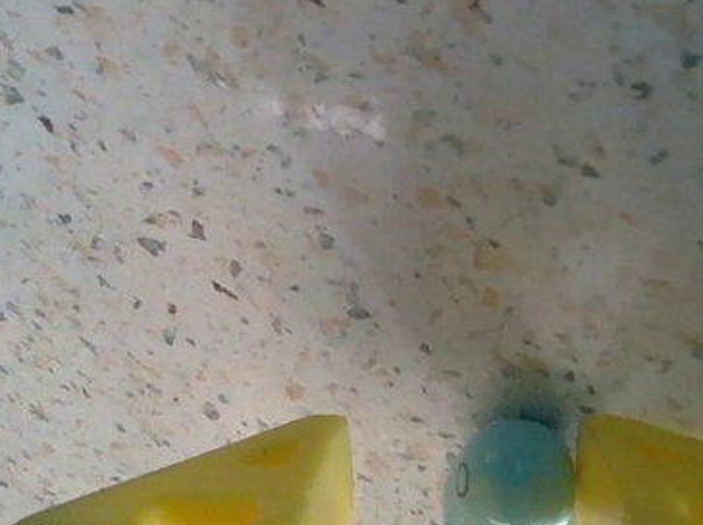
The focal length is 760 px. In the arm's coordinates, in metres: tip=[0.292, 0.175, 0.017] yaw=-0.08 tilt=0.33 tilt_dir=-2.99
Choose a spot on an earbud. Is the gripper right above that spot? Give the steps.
Earbud: pixel (509, 493)
Going straight down, the gripper lands at: (466, 444)
Offset right in the image ≈ 0.006 m
Offset up in the image ≈ -0.003 m
Image right, in the arm's axes = (cos(yaw), sin(yaw)) = (cos(-0.08), sin(-0.08)) = (0.997, -0.080)
Image up, in the arm's axes = (-sin(yaw), cos(yaw)) = (0.080, 0.997)
Move = offset right × image right + offset up × image up = 0.006 × (0.997, -0.080) + (-0.003) × (0.080, 0.997) = (0.006, -0.003) m
Target = tip + move = (0.292, 0.175) + (0.006, -0.003) = (0.298, 0.172) m
Distance to move = √(0.006² + (-0.003)²) = 0.007 m
Lined up (within 0.02 m)? 0.007 < 0.02, so yes
